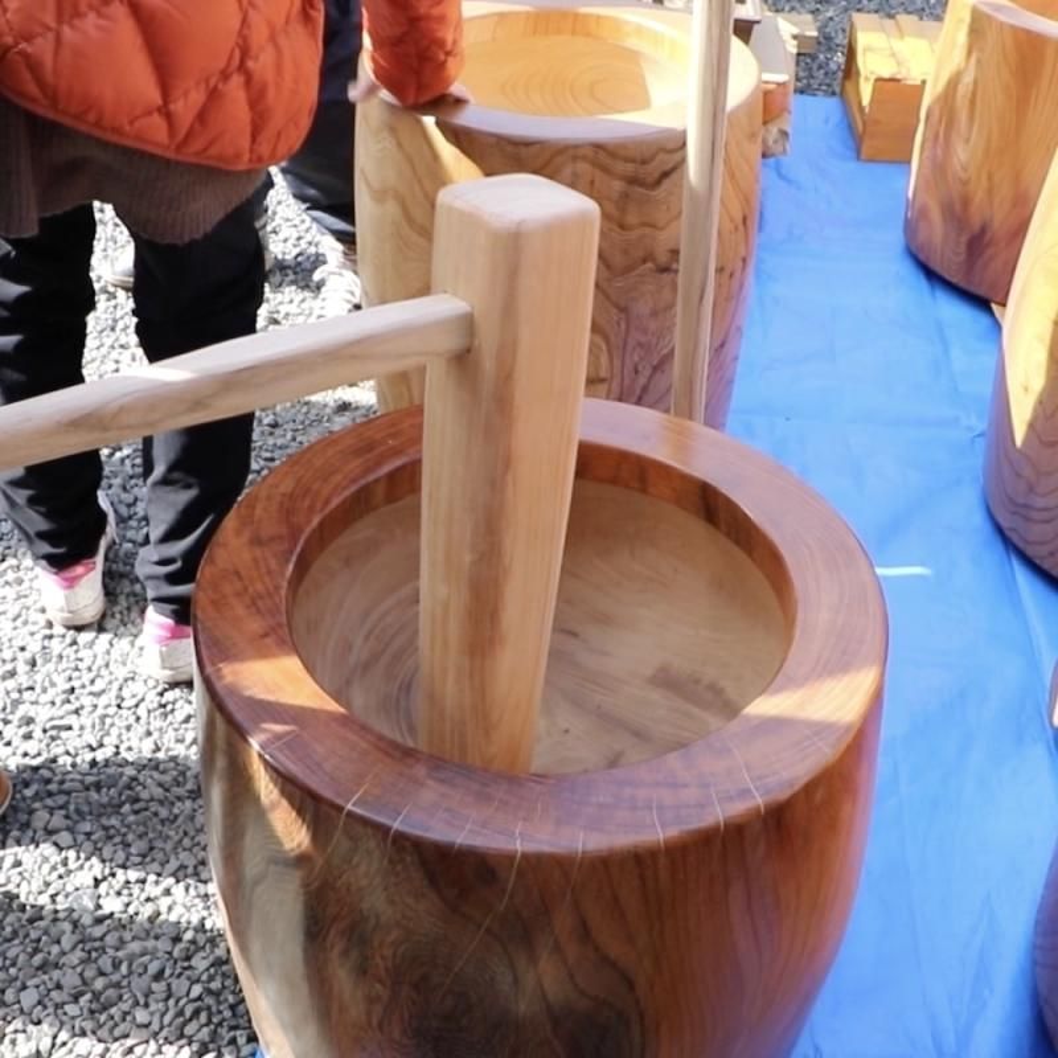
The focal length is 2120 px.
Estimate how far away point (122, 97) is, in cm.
214.7
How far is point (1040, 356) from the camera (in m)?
3.014
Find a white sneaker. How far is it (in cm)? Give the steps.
Position in the image: (78, 583)
Endpoints: (58, 624), (113, 509)
Apparent size = √((113 - 58)² + (624 - 509)²) = 127 px
True size ≈ 18.0 cm
Depth = focal length · true size / apparent size = 2120 · 18.0 / 127 = 300.5 cm
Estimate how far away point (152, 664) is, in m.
2.928
